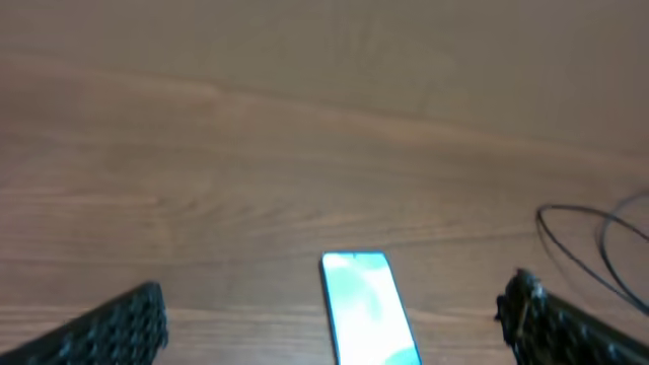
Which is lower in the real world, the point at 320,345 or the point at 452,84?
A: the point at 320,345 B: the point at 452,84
A: the point at 320,345
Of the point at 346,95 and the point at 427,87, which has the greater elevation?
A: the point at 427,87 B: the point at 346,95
A: the point at 427,87
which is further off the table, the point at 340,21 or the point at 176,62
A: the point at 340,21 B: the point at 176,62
A: the point at 340,21
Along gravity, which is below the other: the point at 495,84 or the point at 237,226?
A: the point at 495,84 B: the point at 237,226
B: the point at 237,226
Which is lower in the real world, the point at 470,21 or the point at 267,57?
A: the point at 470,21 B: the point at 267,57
B: the point at 267,57
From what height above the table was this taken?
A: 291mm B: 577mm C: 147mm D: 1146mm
A: 291mm
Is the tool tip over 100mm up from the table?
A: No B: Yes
B: Yes
